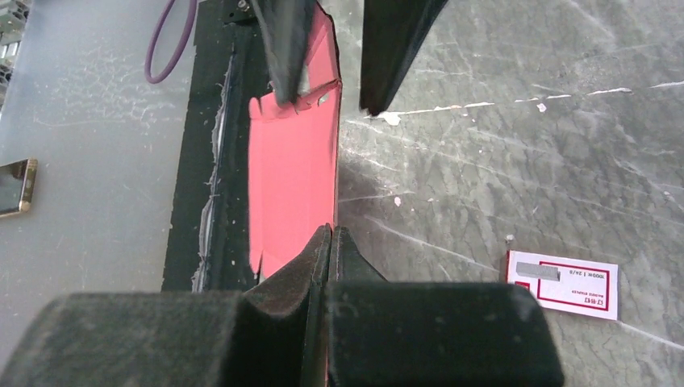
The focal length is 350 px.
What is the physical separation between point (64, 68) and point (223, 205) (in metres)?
0.391

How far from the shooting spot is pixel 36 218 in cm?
46.3

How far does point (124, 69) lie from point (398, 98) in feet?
1.272

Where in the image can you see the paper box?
(290, 169)

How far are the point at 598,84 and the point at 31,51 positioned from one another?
787mm

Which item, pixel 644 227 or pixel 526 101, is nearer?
pixel 644 227

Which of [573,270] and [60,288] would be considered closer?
[573,270]

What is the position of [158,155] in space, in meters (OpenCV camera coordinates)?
(-0.226, -0.044, 0.415)

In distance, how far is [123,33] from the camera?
493 mm

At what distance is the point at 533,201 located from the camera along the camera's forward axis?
0.275 m

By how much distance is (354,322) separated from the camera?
0.106 feet

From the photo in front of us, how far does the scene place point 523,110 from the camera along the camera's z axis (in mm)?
293

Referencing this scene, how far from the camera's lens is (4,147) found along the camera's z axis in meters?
0.528

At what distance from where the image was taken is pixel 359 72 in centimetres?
35.5

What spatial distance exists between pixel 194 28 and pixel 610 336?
53.0 centimetres

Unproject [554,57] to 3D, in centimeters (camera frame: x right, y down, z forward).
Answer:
(17.5, -11.4, 29.5)

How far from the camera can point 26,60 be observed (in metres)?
0.565

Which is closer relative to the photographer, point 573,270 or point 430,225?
point 573,270
